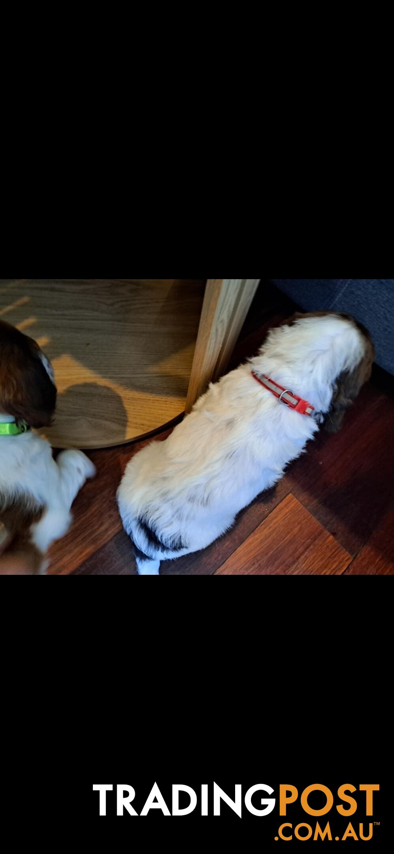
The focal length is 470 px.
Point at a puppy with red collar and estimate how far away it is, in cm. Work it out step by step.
Pixel: (243, 435)
Endpoints: (133, 542), (361, 324)
Size in pixels = √((361 - 133)² + (542 - 324)²) = 315 px
Physical size ≈ 32.0 cm
Distance from the camera = focal length × physical size / size in pixels = 470 × 32.0 / 315 = 47.7 cm
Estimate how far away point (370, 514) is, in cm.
64.8
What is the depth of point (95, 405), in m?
0.67
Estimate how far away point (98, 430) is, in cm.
65.3
